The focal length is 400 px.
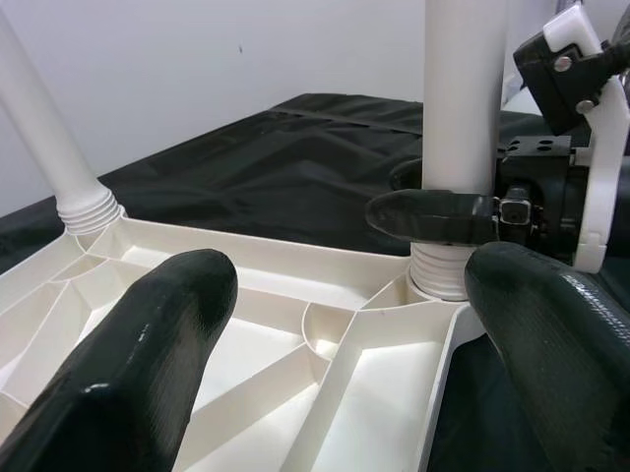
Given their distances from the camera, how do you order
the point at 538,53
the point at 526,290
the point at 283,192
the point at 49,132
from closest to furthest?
the point at 526,290, the point at 538,53, the point at 49,132, the point at 283,192

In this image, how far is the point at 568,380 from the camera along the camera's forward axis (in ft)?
0.215

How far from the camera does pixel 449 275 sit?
0.685 feet

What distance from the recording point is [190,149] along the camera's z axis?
597 millimetres

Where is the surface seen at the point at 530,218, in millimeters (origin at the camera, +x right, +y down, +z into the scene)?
(90, -6, 170)

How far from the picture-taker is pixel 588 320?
63 mm

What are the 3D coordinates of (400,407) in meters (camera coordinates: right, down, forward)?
(0.039, 0.083, 0.189)

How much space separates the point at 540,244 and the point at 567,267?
0.116 metres

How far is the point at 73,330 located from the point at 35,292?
4.7 centimetres

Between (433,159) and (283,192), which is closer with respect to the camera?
(433,159)

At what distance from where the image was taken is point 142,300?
68 mm

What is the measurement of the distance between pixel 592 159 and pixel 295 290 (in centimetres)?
18.4

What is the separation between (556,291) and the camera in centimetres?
7.0

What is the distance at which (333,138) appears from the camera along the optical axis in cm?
55.3

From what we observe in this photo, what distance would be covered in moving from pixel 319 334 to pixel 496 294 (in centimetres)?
16.0

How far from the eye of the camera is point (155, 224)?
0.339 meters

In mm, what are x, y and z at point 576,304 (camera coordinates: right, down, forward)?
(43, 12, 66)

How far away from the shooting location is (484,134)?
0.178 m

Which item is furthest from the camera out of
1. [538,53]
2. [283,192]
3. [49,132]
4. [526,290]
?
[283,192]

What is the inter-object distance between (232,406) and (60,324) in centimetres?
15.9

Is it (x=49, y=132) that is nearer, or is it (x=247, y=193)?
(x=49, y=132)

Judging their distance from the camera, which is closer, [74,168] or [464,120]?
[464,120]

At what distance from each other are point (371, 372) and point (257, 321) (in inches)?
3.24
